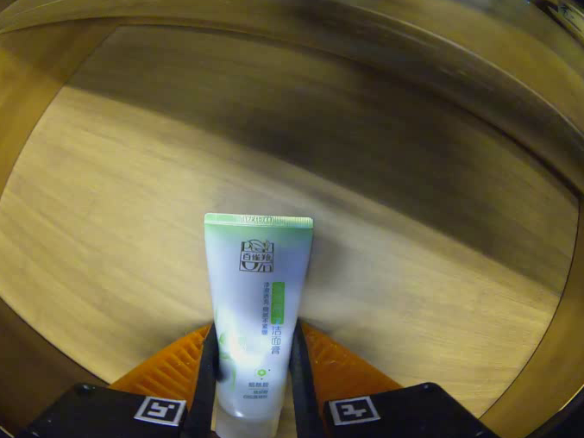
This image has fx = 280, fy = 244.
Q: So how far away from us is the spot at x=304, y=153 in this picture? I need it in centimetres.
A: about 15.7 centimetres
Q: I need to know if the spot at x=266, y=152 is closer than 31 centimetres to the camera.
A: yes
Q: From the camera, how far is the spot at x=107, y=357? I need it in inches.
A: about 5.4 inches
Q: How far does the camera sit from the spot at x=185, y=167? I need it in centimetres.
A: about 15.2 centimetres
